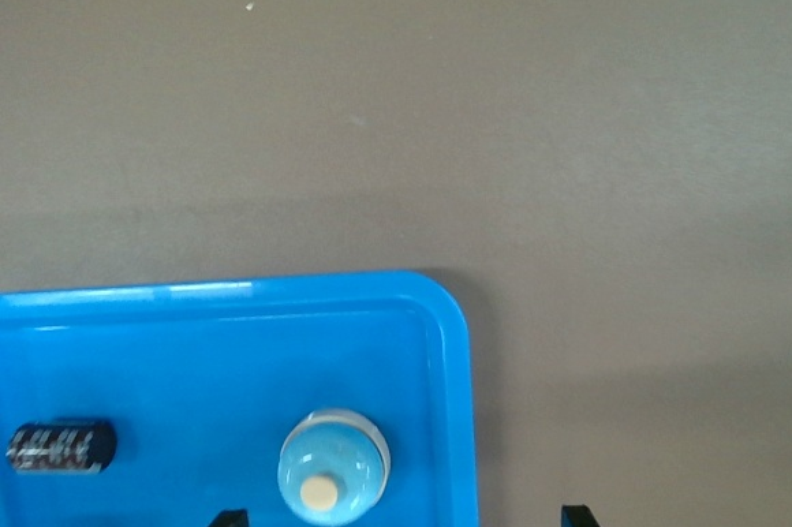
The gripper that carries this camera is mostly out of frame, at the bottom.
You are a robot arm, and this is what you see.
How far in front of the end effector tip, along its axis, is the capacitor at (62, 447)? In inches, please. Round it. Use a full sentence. Along where the gripper points, the separation between its tips and the capacitor at (62, 447) is 5 inches.
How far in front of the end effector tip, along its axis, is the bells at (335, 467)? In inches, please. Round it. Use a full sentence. Along where the gripper points, the separation between its tips and the bells at (335, 467) is 5 inches.
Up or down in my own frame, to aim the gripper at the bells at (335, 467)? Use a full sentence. For pointing at the bells at (335, 467), the required vertical shift in the gripper's frame is down.
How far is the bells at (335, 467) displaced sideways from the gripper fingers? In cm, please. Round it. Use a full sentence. With respect to the gripper tips, the lateral displacement of the bells at (335, 467) is 4 centimetres left.
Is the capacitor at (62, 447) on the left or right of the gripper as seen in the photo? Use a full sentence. Relative to my fingers, the capacitor at (62, 447) is on my left.
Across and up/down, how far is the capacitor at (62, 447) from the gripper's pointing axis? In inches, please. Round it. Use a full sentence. To center the capacitor at (62, 447) on the tool axis, the gripper moves 8 inches left and 1 inch down.
